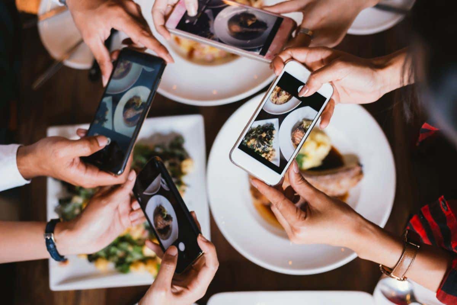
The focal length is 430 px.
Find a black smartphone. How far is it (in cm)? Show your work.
Location: (125, 107)
Opposite edges: (103, 169), (144, 53)
Span in the image = sqrt((144 - 103)^2 + (169 - 53)^2) = 123 px
Physical span ≈ 15.7 cm
Depth = focal length * physical span / span in the image = 430 * 15.7 / 123 = 54.9 cm
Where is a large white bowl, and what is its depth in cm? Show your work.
Location: (277, 243)
Opposite edges: (216, 222), (392, 159)
Span in the image = sqrt((392 - 216)^2 + (222 - 159)^2) = 187 px
Physical span ≈ 24.6 cm
Depth = focal length * physical span / span in the image = 430 * 24.6 / 187 = 56.6 cm
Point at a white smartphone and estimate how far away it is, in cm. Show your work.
Location: (279, 125)
Opposite edges: (251, 174), (310, 72)
Span in the image = sqrt((310 - 251)^2 + (174 - 72)^2) = 118 px
Physical span ≈ 13.7 cm
Depth = focal length * physical span / span in the image = 430 * 13.7 / 118 = 49.9 cm
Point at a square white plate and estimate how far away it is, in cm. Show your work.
Location: (191, 198)
Opposite edges: (58, 290), (202, 117)
Span in the image = sqrt((202 - 58)^2 + (290 - 117)^2) = 225 px
Physical span ≈ 30.7 cm
Depth = focal length * physical span / span in the image = 430 * 30.7 / 225 = 58.7 cm
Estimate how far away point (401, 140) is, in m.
0.588
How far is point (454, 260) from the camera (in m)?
0.487
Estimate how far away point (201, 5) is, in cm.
57.1
